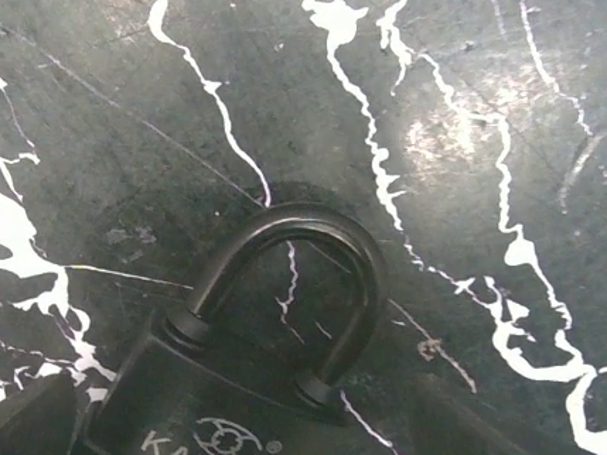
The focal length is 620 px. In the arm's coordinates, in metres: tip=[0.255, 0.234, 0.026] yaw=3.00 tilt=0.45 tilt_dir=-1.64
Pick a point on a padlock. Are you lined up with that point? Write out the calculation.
Padlock: pixel (208, 438)
Where the gripper would land: (240, 388)
Offset right in the image ≈ -0.007 m
Offset up in the image ≈ -0.003 m
Image right, in the arm's axes = (cos(yaw), sin(yaw)) = (cos(3.00), sin(3.00)) = (-0.990, 0.141)
Image up, in the arm's axes = (-sin(yaw), cos(yaw)) = (-0.141, -0.990)
Move = offset right × image right + offset up × image up = -0.007 × (-0.990, 0.141) + (-0.003) × (-0.141, -0.990) = (0.007, 0.002) m
Target = tip + move = (0.255, 0.234) + (0.007, 0.002) = (0.262, 0.236) m
Length of the move = √(0.007² + 0.002²) = 0.007 m
Lined up (within 0.02 m)? 0.007 < 0.02, so yes
